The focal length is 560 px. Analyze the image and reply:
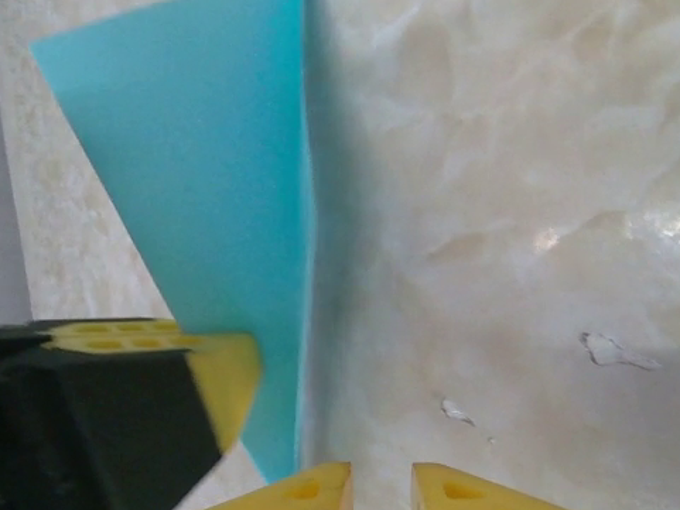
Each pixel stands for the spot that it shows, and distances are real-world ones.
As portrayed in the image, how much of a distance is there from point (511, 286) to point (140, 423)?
0.10m

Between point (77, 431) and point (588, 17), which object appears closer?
point (588, 17)

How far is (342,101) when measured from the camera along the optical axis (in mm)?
182

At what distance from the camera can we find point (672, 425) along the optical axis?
0.358 feet

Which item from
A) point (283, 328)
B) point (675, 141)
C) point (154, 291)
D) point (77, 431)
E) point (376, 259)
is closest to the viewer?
point (675, 141)

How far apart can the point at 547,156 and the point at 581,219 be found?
0.02 meters

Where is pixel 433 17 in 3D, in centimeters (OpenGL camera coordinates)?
(2.5, 6.3, -14.9)

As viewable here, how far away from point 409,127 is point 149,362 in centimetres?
9.7

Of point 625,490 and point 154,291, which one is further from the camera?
point 154,291

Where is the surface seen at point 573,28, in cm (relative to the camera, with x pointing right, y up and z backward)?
(5.0, 4.9, -11.8)

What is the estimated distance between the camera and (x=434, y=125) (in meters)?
0.15

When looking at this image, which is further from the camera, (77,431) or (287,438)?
(287,438)

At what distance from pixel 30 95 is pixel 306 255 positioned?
437mm

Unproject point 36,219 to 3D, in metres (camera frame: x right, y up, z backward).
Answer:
(-0.298, 0.034, -0.568)

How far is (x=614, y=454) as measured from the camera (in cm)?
12.0

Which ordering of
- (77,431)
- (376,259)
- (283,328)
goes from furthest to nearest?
(283,328), (376,259), (77,431)

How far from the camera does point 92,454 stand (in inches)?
5.71

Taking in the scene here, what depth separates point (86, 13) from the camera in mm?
371

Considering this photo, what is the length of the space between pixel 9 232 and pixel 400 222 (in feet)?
2.17

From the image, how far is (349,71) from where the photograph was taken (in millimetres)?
177

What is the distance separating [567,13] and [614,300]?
0.06 meters

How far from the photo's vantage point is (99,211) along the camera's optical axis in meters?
0.40

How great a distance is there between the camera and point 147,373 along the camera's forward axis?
0.499ft
